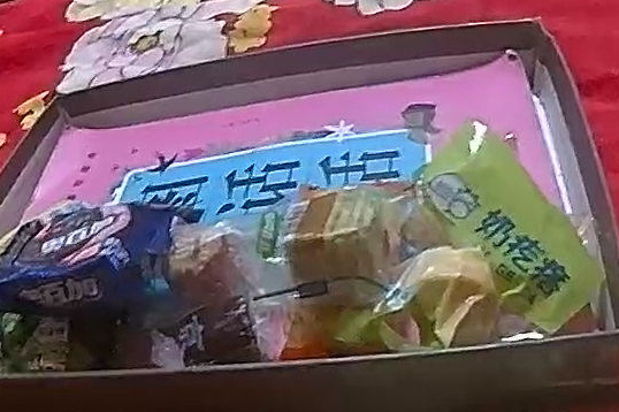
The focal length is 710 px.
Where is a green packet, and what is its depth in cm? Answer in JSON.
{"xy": [475, 184], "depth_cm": 24.7}
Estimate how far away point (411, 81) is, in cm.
38.7
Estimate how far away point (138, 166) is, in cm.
38.1
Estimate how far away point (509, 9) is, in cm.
41.0
